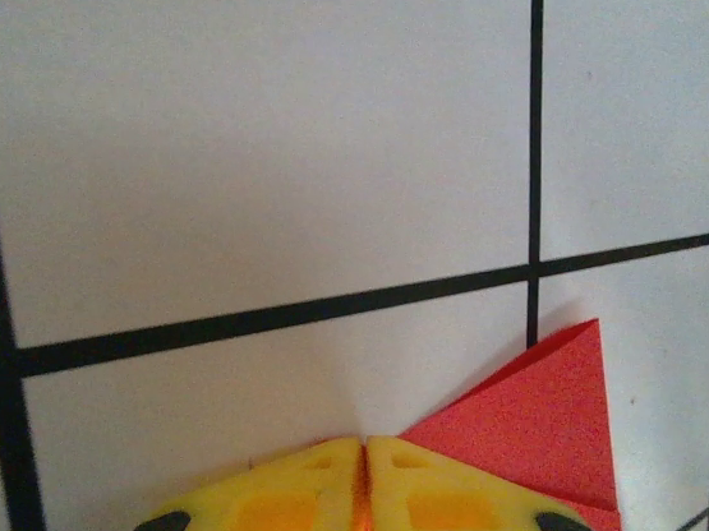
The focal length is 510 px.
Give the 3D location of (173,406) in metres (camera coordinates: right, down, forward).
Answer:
(-0.027, 0.021, 0.075)

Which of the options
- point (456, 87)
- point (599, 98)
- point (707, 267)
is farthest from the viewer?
point (707, 267)

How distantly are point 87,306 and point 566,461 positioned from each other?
0.363 ft

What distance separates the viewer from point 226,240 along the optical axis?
0.08 meters

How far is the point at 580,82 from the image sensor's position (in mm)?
115

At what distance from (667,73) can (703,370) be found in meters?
0.10

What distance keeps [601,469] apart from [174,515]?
4.31 inches

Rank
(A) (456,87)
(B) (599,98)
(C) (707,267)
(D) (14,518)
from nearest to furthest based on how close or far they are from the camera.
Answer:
(D) (14,518) → (A) (456,87) → (B) (599,98) → (C) (707,267)

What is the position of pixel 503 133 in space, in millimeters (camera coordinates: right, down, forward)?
(31, -27, 104)

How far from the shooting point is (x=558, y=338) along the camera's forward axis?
0.390ft

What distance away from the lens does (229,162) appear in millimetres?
75

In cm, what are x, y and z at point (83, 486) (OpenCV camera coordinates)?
(-3.8, 3.1, 6.9)

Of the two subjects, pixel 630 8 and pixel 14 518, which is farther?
pixel 630 8

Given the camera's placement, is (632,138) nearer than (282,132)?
No

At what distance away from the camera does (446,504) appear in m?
0.07

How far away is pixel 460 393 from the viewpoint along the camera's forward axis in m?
0.11

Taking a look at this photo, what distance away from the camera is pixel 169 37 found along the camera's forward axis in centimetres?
6.9

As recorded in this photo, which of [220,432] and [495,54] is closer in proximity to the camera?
[220,432]

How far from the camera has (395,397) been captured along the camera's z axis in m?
0.10

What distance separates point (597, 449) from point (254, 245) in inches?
4.07

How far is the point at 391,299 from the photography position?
0.308 ft

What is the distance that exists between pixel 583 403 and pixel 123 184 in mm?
111
